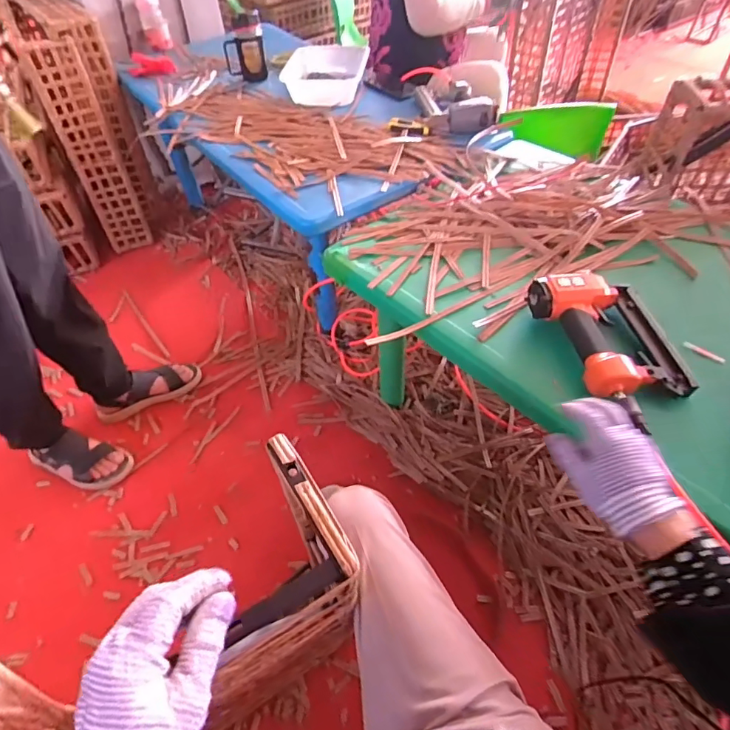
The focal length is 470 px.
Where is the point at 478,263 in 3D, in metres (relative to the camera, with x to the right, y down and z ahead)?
(0.194, -0.174, 0.804)

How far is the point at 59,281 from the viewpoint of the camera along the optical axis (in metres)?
0.954

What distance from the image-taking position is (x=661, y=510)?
39.2 centimetres

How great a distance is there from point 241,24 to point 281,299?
75.0 centimetres

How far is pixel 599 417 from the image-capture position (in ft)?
1.452

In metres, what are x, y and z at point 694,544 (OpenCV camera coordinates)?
(0.260, 0.141, 0.371)

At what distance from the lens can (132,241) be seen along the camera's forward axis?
1.633 meters

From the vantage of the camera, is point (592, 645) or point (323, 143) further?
point (323, 143)

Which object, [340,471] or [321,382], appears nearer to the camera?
[340,471]

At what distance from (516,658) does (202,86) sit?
62.39 inches

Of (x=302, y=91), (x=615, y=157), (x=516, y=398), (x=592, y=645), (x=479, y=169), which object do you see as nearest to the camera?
(x=516, y=398)

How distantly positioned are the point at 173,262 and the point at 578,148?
1.291 meters

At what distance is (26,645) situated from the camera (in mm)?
866

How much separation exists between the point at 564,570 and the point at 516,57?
1576 millimetres

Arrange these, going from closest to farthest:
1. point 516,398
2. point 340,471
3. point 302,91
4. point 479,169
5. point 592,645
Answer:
point 516,398 < point 592,645 < point 479,169 < point 340,471 < point 302,91

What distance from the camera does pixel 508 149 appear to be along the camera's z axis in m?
1.046

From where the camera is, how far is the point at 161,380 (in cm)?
121.6

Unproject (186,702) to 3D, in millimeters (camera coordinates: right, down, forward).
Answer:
(-97, 183, 254)

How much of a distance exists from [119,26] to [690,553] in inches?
75.68

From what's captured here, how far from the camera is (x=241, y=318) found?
143.3 cm

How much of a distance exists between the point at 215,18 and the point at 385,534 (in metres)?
1.876

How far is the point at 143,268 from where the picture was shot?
1616mm

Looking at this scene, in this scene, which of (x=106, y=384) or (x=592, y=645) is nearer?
(x=592, y=645)
